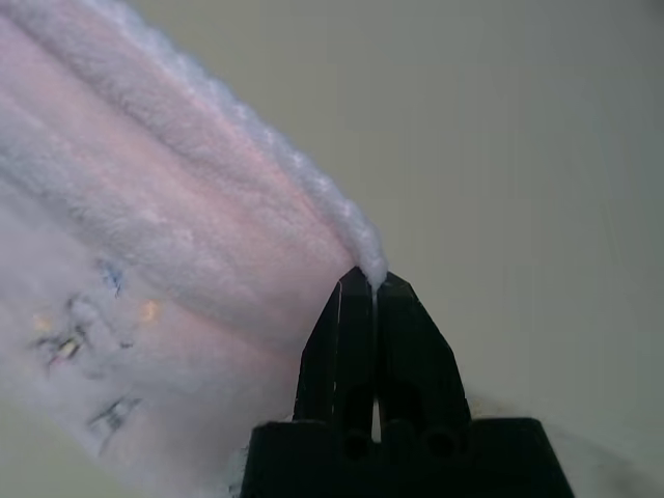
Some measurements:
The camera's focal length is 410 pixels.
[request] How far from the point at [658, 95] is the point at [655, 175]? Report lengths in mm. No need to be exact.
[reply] 114
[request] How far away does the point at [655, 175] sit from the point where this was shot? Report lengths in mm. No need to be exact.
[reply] 383
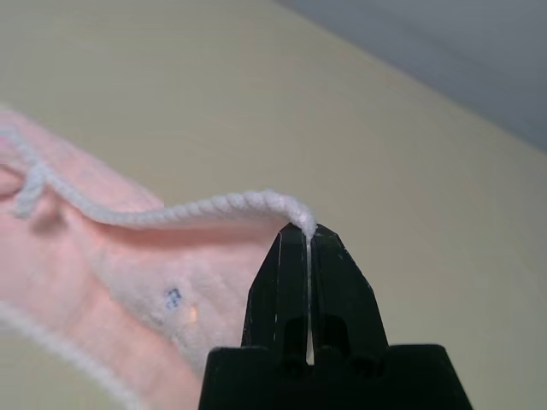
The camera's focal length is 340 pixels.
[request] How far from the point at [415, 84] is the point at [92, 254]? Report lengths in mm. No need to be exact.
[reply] 857
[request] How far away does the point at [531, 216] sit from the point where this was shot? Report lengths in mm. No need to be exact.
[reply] 561
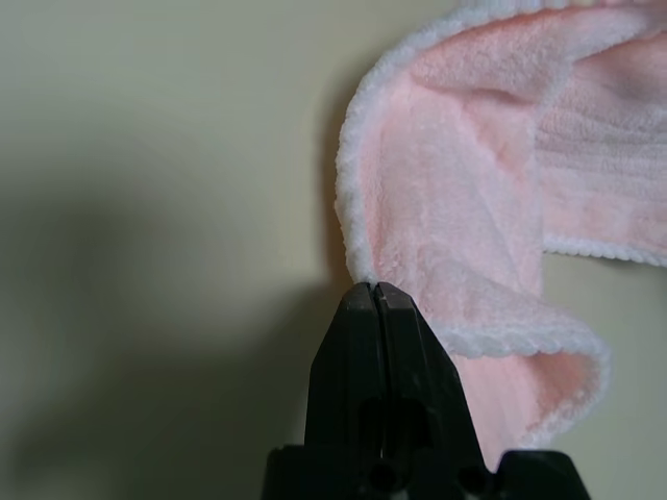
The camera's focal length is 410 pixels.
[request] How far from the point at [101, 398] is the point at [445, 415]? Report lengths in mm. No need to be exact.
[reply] 82
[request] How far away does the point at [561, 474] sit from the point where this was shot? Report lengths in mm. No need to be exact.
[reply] 59
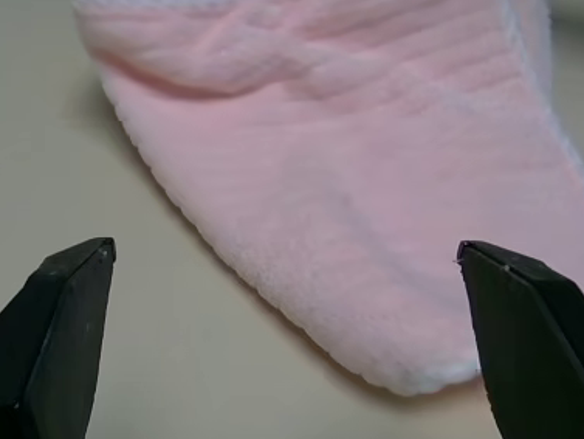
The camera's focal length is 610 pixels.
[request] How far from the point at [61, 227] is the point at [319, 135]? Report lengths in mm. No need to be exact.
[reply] 129
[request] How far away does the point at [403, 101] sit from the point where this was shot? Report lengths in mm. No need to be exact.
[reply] 312
